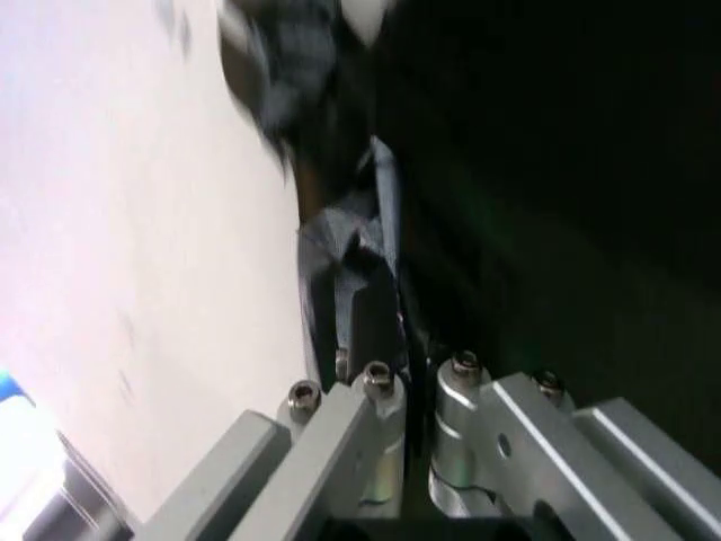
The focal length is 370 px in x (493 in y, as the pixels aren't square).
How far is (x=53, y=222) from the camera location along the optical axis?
41.5 centimetres

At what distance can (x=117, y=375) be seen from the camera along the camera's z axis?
50.5 centimetres

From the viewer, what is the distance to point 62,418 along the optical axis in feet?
2.258

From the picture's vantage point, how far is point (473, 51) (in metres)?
0.138

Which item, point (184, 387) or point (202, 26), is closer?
point (202, 26)

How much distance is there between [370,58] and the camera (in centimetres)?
14.6

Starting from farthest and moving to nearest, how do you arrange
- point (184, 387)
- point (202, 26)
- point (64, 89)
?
1. point (184, 387)
2. point (64, 89)
3. point (202, 26)

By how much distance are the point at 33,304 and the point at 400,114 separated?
629 millimetres

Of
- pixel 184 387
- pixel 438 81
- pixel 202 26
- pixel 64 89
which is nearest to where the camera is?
pixel 438 81

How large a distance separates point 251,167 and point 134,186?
5.56 inches

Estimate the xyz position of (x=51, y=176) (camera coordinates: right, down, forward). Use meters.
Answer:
(-0.316, -0.075, 0.379)

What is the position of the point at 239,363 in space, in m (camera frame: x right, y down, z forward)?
(-0.112, 0.066, 0.357)

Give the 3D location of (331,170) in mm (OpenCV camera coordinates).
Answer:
(-10, -33, 157)

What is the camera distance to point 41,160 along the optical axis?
0.376 meters

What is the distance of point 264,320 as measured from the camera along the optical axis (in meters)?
0.315

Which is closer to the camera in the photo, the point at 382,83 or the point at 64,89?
the point at 382,83

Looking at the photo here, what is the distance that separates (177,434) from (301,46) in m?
0.465

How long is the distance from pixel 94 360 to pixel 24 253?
135 millimetres

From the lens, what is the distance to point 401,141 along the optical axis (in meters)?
0.151

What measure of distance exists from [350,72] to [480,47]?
50mm

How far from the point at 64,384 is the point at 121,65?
52.7 centimetres

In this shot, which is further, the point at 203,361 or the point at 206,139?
the point at 203,361

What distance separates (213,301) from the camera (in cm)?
33.8
